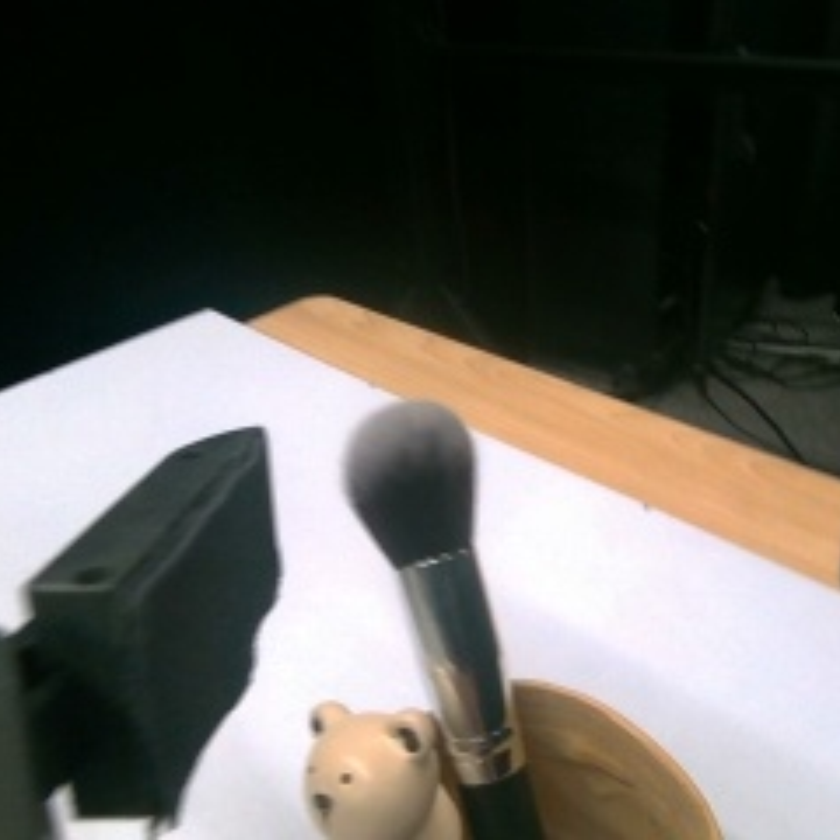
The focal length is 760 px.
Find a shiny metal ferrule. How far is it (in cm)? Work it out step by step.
Pixel: (439, 579)
Edges: (436, 559), (494, 779)
Span in pixels = sqrt((494 - 436)**2 + (779 - 559)**2) = 228 px
True span ~ 5.0 cm
Distance = focal length * true span / span in pixels = 760 * 5.0 / 228 = 16.7 cm
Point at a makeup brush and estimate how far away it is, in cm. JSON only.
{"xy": [407, 463], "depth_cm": 16.8}
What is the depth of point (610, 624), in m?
0.30
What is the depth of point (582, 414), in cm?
46.8
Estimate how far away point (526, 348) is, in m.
1.78
